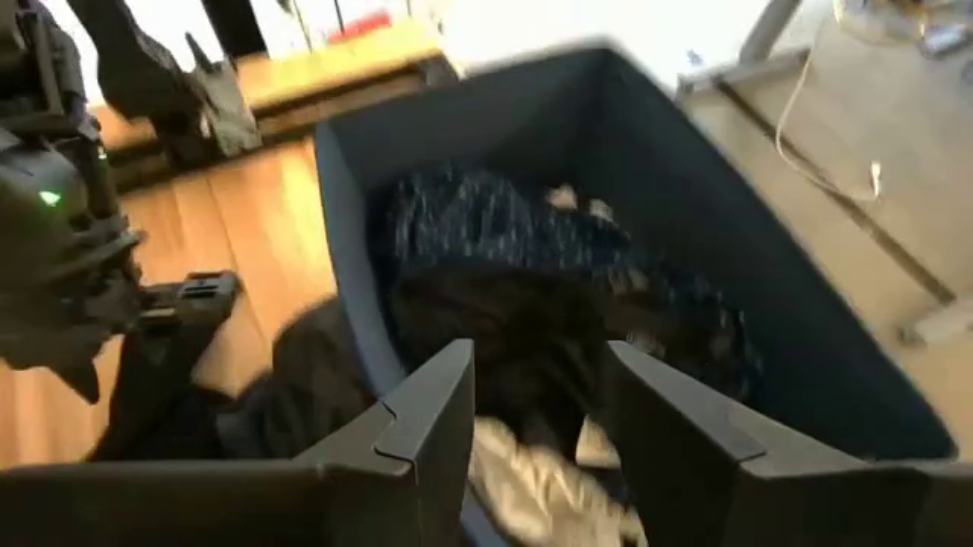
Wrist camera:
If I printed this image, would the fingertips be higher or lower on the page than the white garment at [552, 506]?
Higher.
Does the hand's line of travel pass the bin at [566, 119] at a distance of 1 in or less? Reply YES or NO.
NO.
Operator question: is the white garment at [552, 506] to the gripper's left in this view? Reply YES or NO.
NO.
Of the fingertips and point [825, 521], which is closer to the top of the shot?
The fingertips.
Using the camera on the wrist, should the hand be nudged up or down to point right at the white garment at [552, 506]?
down
